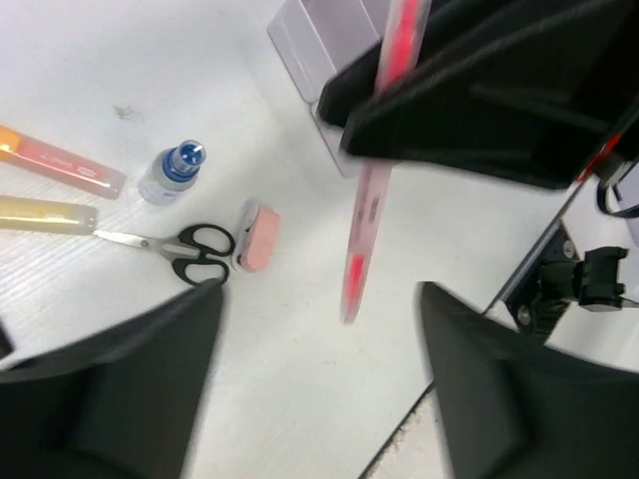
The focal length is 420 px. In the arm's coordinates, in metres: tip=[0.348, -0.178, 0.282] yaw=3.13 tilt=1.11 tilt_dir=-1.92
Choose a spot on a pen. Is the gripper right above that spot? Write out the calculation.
Pen: pixel (367, 193)
Where the gripper would land: (167, 291)
Gap right in the picture ≈ 0.000 m
Gap up in the picture ≈ 0.029 m
Picture right, in the arm's axes = (cos(yaw), sin(yaw)) = (cos(3.13), sin(3.13)) = (-1.000, 0.012)
Picture up, in the arm's axes = (-sin(yaw), cos(yaw)) = (-0.012, -1.000)
Move = gap right × picture right + gap up × picture up = 0.000 × (-1.000, 0.012) + 0.029 × (-0.012, -1.000) = (0.000, -0.029) m
Target = tip + move = (0.348, -0.178) + (0.000, -0.029) = (0.348, -0.207) m
Length of the move = √(0.000² + (-0.029)²) = 0.029 m
Lined up (within 0.02 m)? 0.029 ≥ 0.02, so no
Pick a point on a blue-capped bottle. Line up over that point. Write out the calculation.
Blue-capped bottle: pixel (173, 171)
Where the gripper would land: (167, 291)
Gap right in the picture ≈ -0.022 m
Gap up in the picture ≈ 0.078 m
Picture right, in the arm's axes = (cos(yaw), sin(yaw)) = (cos(3.13), sin(3.13)) = (-1.000, 0.012)
Picture up, in the arm's axes = (-sin(yaw), cos(yaw)) = (-0.012, -1.000)
Move = gap right × picture right + gap up × picture up = -0.022 × (-1.000, 0.012) + 0.078 × (-0.012, -1.000) = (0.021, -0.078) m
Target = tip + move = (0.348, -0.178) + (0.021, -0.078) = (0.369, -0.256) m
Length of the move = √(0.021² + (-0.078)²) = 0.081 m
Lined up before the move (within 0.02 m)? 0.081 ≥ 0.02, so no
